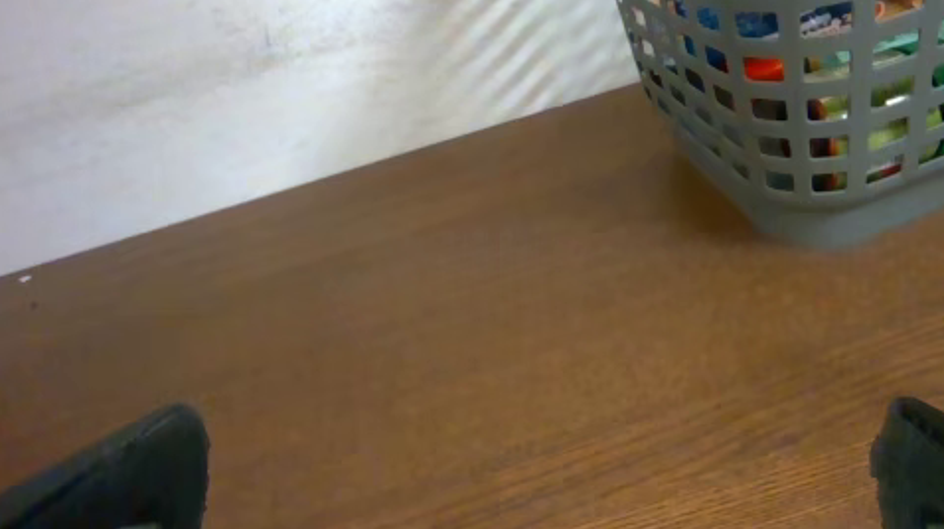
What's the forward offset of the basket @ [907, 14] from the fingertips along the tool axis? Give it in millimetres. Close to 215 mm.
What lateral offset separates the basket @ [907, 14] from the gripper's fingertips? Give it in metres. Maybe 0.149 m to the right.
